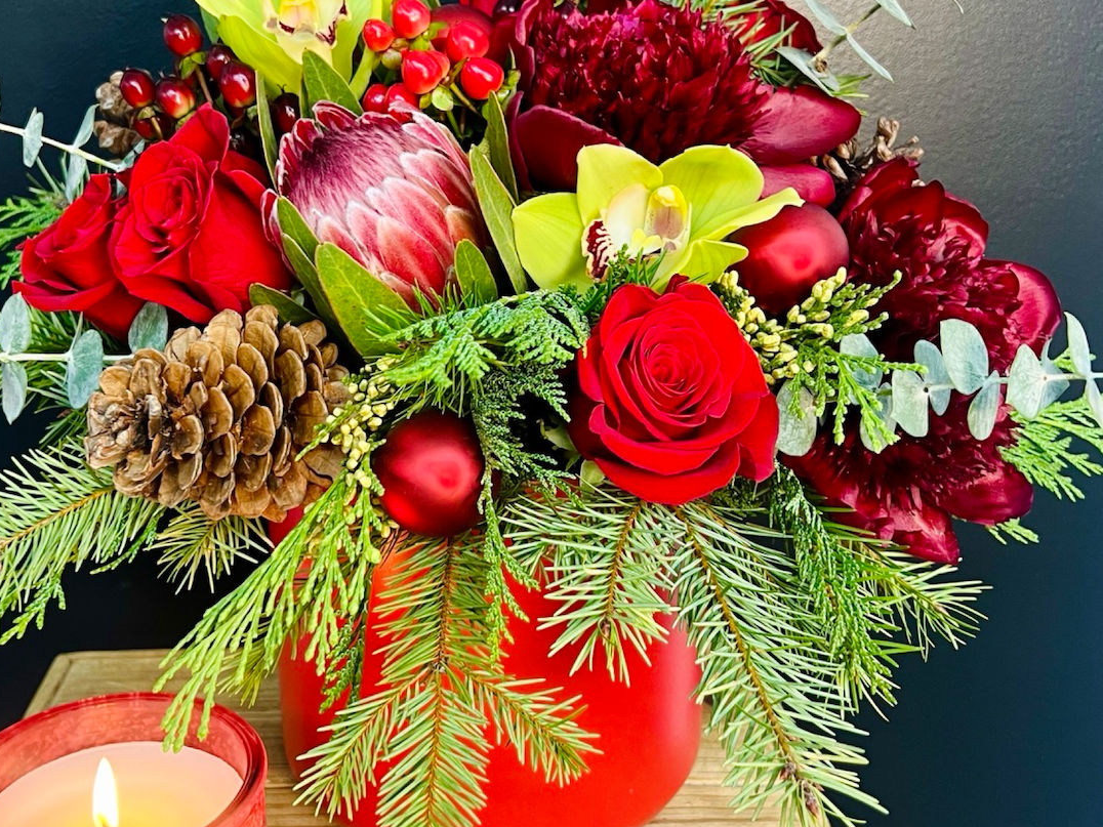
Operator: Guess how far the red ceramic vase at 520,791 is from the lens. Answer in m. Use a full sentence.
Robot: The red ceramic vase at 520,791 lies at roughly 0.614 meters from the camera.
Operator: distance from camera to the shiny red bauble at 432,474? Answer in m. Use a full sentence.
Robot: The camera is separated from the shiny red bauble at 432,474 by 0.532 meters.
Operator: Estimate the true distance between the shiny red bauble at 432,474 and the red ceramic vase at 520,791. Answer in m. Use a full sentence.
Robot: In the real scene, the shiny red bauble at 432,474 and the red ceramic vase at 520,791 are separated by 0.148 meters, point to point.
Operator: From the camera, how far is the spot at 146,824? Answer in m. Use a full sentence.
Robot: The distance from the camera to the spot at 146,824 comes out to 0.580 meters.
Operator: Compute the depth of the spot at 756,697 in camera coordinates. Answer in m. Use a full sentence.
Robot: The spot at 756,697 lies at roughly 0.530 meters from the camera.
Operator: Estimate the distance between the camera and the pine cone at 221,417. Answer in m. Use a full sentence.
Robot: The distance from the camera to the pine cone at 221,417 is 0.530 meters.
